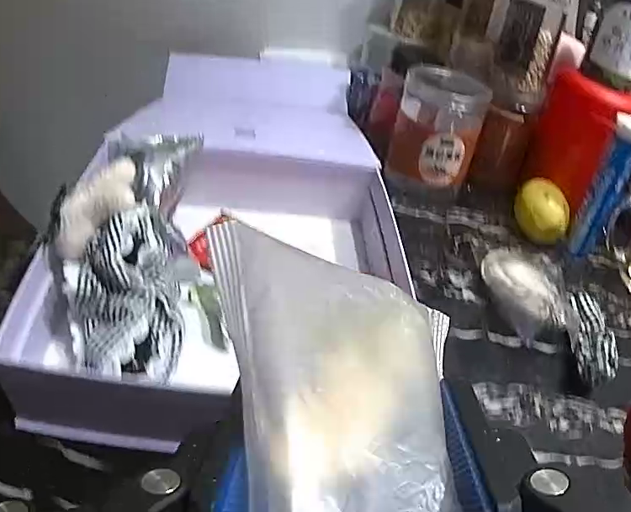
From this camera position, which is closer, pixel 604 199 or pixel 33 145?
pixel 604 199

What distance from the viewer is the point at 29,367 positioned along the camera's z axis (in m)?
0.214

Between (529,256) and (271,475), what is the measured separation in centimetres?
41.3

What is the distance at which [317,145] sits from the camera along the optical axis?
0.432 meters

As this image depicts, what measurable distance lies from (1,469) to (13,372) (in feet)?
0.204

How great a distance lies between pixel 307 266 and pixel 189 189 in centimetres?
30.9

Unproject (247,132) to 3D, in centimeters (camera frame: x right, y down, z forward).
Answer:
(-5.9, -10.6, 43.5)

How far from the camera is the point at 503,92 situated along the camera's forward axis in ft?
1.545

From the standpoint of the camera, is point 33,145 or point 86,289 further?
point 33,145

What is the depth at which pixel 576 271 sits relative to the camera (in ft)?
1.445

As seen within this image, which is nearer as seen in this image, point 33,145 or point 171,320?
point 171,320

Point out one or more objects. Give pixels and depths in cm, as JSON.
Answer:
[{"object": "striped packet", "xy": [592, 345], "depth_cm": 32.9}, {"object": "silver pouch", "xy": [521, 287], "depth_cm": 37.2}, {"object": "red canister", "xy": [579, 133], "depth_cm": 43.4}, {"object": "open white box", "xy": [115, 393], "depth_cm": 22.6}, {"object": "yellow fruit", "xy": [541, 208], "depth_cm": 43.8}]

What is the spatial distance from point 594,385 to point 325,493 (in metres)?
0.319

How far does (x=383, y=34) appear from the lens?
0.562m

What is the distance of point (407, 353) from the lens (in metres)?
0.119

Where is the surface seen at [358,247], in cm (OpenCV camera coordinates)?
(3.5, -0.7, 41.2)

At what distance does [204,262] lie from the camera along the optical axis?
1.190 feet

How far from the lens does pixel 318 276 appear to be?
0.399 feet
